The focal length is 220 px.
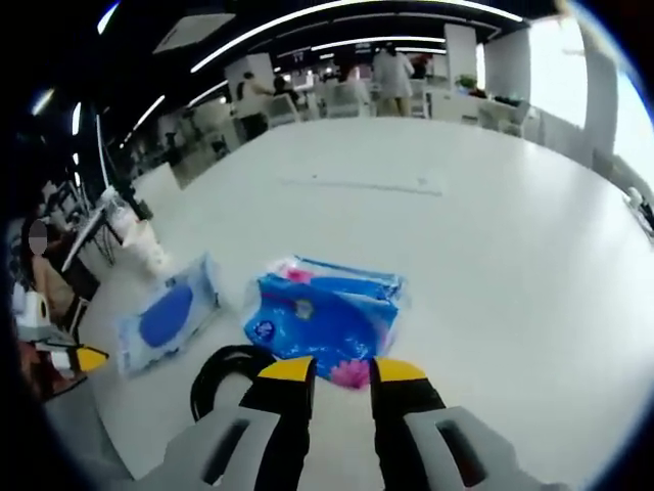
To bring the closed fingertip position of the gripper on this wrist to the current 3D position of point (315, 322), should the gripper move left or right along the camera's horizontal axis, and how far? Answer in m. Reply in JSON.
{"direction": "left", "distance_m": 0.030}

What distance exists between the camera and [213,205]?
1.343 feet

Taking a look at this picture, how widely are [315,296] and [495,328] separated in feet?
0.56

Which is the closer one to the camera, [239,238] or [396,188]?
[239,238]

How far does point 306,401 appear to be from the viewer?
6.5 cm

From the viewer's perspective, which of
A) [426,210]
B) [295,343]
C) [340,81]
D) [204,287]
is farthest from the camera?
[340,81]

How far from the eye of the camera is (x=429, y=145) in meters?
0.46

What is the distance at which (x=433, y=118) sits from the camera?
227.0 cm

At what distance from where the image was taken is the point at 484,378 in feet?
0.41

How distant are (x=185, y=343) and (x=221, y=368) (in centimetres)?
6.6

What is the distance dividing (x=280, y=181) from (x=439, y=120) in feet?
9.43

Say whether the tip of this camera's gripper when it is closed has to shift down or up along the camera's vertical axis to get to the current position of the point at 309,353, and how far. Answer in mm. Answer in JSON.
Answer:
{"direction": "down", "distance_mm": 27}

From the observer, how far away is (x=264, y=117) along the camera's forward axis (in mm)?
2389

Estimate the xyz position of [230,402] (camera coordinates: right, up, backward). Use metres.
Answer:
(-0.095, -0.131, -0.142)

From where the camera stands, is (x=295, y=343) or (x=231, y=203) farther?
(x=231, y=203)

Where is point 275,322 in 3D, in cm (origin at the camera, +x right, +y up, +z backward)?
(-5.7, -6.3, -18.7)

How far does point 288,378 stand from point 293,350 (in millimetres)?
101

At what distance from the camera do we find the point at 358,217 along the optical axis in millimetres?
289

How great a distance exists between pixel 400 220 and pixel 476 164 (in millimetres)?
285

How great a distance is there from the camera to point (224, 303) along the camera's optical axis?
221 millimetres

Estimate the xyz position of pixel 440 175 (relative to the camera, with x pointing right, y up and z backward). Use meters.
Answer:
(0.188, 0.144, -0.343)

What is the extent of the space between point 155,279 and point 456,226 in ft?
1.55

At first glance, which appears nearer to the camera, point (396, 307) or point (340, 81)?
point (396, 307)

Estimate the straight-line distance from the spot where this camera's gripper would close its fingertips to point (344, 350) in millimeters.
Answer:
42

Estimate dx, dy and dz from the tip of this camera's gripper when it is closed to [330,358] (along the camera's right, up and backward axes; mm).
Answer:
(-17, -28, -33)

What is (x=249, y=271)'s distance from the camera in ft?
0.82

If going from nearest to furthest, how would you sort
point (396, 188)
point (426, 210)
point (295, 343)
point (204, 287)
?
point (295, 343)
point (204, 287)
point (426, 210)
point (396, 188)
